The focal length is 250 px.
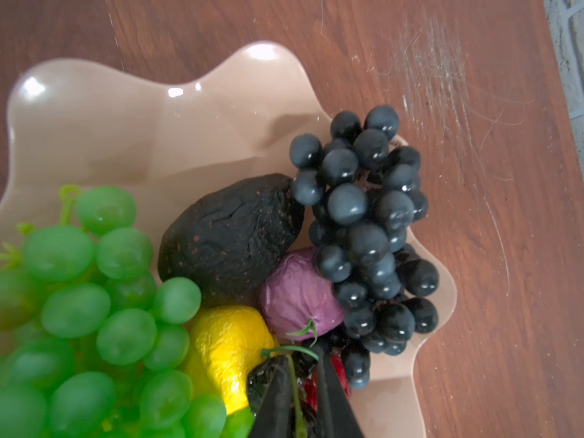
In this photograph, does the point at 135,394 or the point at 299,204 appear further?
the point at 299,204

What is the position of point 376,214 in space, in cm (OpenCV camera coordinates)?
(3.9, -0.2, 11.2)

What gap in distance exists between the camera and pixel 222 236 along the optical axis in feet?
0.406

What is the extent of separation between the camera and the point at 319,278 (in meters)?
0.141

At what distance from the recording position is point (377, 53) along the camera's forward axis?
24.6 centimetres

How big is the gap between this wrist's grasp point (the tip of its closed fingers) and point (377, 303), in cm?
5.7

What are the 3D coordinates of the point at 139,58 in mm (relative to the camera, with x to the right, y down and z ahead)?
(-101, -100, 173)

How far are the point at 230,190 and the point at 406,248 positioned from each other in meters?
0.104

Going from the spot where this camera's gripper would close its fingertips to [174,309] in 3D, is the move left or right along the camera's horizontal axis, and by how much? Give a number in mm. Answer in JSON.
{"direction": "left", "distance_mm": 54}

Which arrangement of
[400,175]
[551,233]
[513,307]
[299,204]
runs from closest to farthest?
1. [400,175]
2. [299,204]
3. [513,307]
4. [551,233]

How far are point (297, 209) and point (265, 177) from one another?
26 mm

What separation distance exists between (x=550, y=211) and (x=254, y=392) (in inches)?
17.96

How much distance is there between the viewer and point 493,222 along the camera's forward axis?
287mm

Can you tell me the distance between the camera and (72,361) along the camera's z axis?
0.089m

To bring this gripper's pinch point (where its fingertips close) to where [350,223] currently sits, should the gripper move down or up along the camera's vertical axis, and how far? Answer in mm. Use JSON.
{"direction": "up", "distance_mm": 51}

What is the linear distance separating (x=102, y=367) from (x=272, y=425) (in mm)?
73

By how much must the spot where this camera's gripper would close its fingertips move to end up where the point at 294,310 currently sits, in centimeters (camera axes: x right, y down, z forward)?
(-0.3, -0.6, 4.3)

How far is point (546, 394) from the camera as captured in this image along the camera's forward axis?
0.969 ft

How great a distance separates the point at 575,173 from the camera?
1.213 ft

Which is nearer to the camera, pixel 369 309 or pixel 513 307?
pixel 369 309

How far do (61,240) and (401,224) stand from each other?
130mm

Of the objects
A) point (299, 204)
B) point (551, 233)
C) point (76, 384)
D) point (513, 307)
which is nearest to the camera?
point (76, 384)

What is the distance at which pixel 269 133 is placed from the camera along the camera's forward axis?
157 mm

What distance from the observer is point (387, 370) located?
0.150 m

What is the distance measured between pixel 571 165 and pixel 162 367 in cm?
58.2

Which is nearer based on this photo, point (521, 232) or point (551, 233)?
point (521, 232)

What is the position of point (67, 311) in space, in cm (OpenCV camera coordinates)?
(-7.7, 3.0, 8.8)
